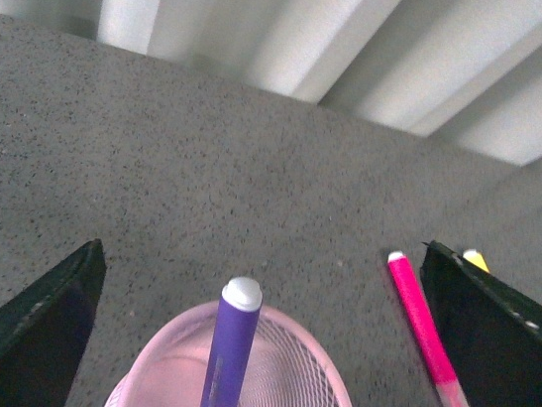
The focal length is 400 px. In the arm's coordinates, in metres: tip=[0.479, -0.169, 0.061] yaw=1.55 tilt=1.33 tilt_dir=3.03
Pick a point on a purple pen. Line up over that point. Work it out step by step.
Purple pen: pixel (231, 347)
Spot straight below the gripper: (184, 344)
Offset right in the picture ≈ 0.014 m
Offset up in the picture ≈ -0.002 m
Picture right, in the arm's axes = (cos(yaw), sin(yaw)) = (cos(1.55), sin(1.55)) = (0.021, 1.000)
Picture up, in the arm's axes = (-sin(yaw), cos(yaw)) = (-1.000, 0.021)
Move = offset right * picture right + offset up * picture up = 0.014 * (0.021, 1.000) + (-0.002) * (-1.000, 0.021) = (0.002, 0.014) m
New position = tip + move = (0.479, -0.169) + (0.002, 0.014) = (0.481, -0.155) m
Distance to move = sqrt(0.002^2 + 0.014^2) = 0.014 m
Already lined up (within 0.02 m)? 0.014 < 0.02, so yes
